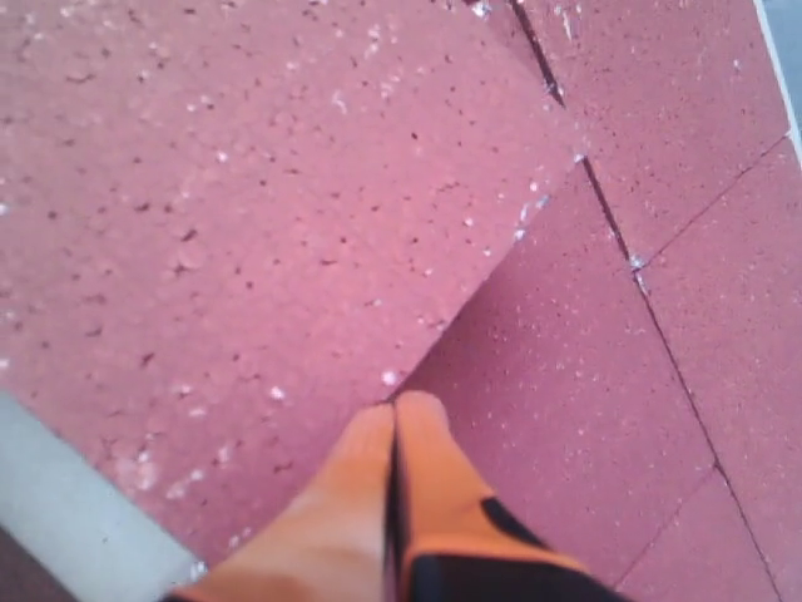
How far must I translate sideways so my jaws align with the laid brick @ (564, 376)?
67mm right
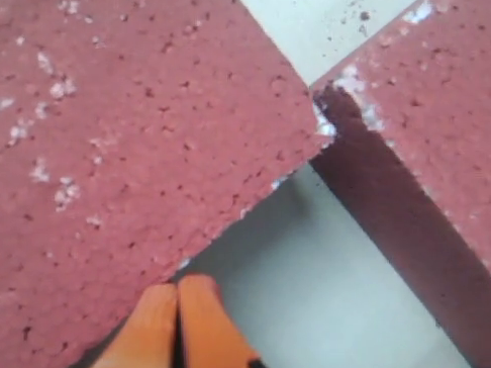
How far must I translate sideways so my jaws align with the back-row brick @ (447, 92)?
67mm right
